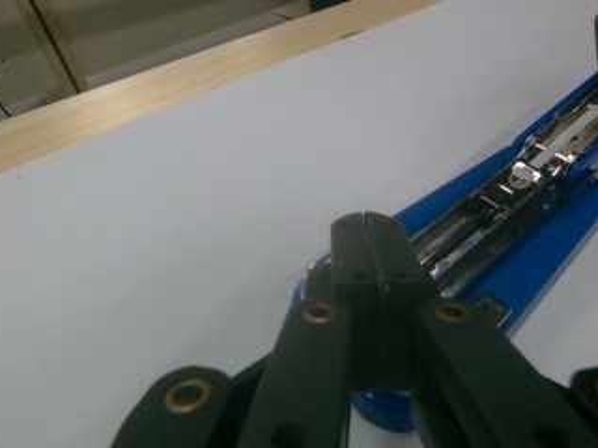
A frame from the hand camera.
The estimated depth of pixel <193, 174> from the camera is 7.7 inches.
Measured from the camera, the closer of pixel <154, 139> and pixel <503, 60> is pixel <154, 139>.
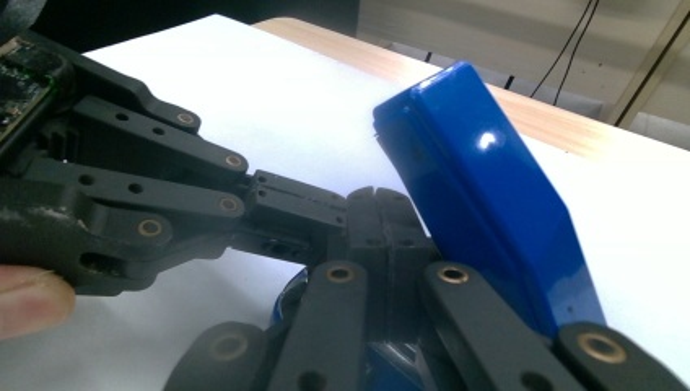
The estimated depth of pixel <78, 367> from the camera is 5.2 inches.
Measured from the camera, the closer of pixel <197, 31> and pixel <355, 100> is pixel <355, 100>.
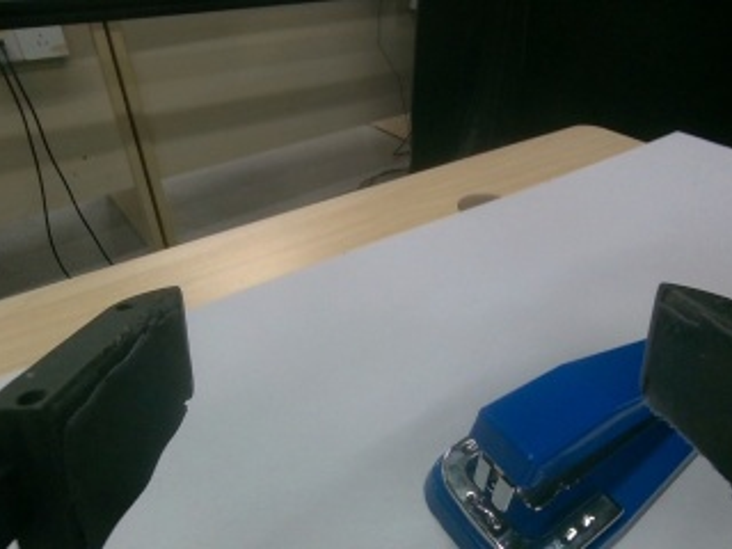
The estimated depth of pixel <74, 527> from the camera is 2.3 inches.
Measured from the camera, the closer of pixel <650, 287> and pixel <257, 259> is pixel <650, 287>.
